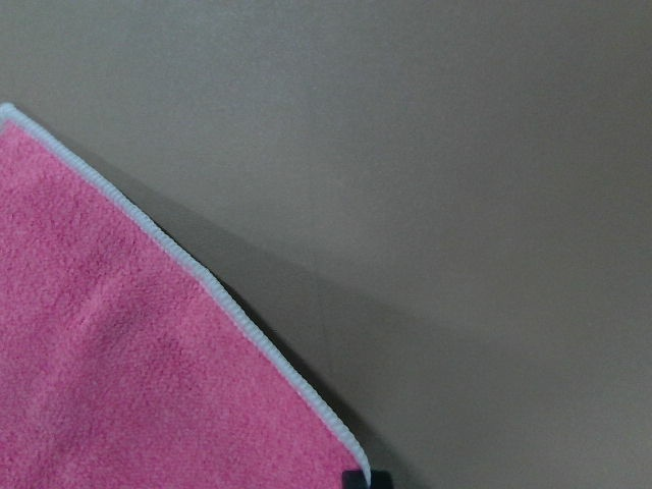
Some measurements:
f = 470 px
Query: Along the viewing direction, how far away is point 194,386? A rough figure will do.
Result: around 198 mm
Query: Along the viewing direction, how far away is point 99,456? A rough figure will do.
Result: around 206 mm
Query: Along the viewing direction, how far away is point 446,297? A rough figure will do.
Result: around 190 mm
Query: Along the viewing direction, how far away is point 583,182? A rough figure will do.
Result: around 181 mm
